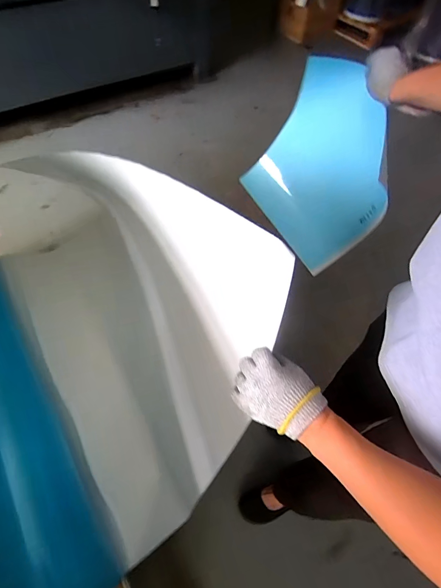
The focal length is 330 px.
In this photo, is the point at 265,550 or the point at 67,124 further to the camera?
the point at 67,124

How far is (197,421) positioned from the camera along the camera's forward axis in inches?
32.45

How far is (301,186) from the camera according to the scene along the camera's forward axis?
3.025ft

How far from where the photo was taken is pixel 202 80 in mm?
2356

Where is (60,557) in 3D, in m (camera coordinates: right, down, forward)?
(-0.291, 0.481, 0.594)

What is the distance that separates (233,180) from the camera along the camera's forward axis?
184.5 cm

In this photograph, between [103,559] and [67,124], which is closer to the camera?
[103,559]

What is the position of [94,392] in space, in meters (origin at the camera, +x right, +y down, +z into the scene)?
(-0.313, 0.246, 0.810)

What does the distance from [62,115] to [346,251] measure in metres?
2.016

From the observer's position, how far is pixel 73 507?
2.216 ft

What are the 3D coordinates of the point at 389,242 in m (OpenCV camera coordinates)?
(0.452, -0.138, 0.868)

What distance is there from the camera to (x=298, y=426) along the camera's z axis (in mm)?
394

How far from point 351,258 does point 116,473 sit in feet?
2.640

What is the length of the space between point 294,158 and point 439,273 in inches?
26.90

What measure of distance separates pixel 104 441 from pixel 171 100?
7.149ft

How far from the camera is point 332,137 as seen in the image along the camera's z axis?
2.742 ft

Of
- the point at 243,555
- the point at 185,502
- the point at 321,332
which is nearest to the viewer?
the point at 185,502

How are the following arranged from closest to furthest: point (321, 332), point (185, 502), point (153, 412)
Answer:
point (185, 502), point (153, 412), point (321, 332)

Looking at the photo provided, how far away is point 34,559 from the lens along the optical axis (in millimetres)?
582

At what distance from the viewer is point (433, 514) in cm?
29.5

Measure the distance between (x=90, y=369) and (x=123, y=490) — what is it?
0.941 feet

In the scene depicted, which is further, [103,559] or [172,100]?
[172,100]

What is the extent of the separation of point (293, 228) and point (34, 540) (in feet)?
3.039
